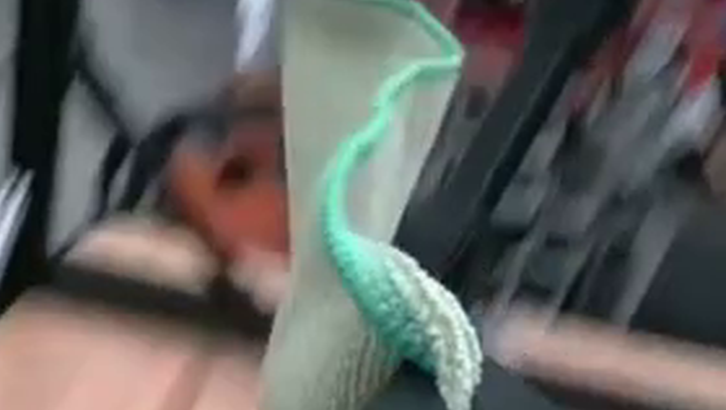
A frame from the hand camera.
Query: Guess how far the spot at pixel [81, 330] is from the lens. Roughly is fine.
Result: The spot at pixel [81, 330] lies at roughly 0.71 metres from the camera.
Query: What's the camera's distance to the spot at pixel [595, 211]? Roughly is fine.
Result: The spot at pixel [595, 211] sits 2.46 metres from the camera.
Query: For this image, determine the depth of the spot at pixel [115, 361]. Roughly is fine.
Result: In this image, the depth of the spot at pixel [115, 361] is roughly 0.68 metres.
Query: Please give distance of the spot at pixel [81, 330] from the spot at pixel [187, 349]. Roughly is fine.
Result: The spot at pixel [187, 349] lies at a distance from the spot at pixel [81, 330] of about 0.09 metres.
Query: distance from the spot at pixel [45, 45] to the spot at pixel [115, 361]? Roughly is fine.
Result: Taking depth into account, the spot at pixel [45, 45] and the spot at pixel [115, 361] are 0.26 metres apart.
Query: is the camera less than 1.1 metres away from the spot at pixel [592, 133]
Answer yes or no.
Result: no
